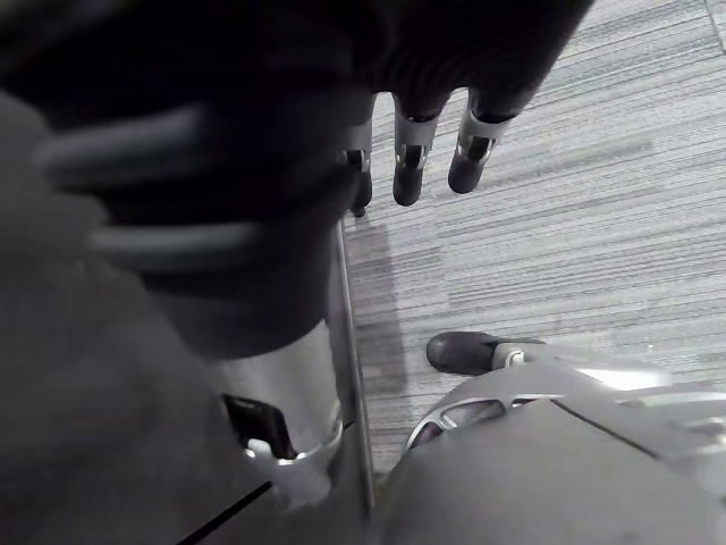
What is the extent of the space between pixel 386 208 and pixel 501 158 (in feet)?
0.75

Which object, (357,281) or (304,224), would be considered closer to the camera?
(304,224)

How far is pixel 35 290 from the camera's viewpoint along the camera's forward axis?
105 millimetres

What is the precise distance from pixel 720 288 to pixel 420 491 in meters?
0.64

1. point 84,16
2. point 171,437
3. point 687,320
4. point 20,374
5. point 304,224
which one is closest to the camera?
point 84,16

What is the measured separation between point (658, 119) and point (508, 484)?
28.67 inches

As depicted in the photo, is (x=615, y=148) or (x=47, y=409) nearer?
(x=47, y=409)

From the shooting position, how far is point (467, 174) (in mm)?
167

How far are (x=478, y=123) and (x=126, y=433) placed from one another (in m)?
0.17

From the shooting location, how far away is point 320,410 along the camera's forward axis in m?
0.10

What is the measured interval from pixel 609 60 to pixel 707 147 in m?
0.22

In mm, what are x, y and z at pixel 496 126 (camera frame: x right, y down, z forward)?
(54, -60, 130)

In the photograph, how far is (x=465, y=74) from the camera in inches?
2.44

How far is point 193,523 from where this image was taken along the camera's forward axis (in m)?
0.14

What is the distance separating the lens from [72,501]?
0.10 meters

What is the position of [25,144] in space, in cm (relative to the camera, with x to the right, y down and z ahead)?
(-10.8, -4.6, 11.0)

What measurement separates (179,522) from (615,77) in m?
0.83

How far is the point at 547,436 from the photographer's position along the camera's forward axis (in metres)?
0.12

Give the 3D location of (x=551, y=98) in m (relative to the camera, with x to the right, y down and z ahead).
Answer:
(0.358, -0.338, 0.619)

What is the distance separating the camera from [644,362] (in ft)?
1.66

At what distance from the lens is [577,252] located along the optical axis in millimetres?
561

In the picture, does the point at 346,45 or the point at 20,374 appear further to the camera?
the point at 20,374

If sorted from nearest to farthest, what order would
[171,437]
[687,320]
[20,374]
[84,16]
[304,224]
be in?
[84,16] < [304,224] < [20,374] < [171,437] < [687,320]
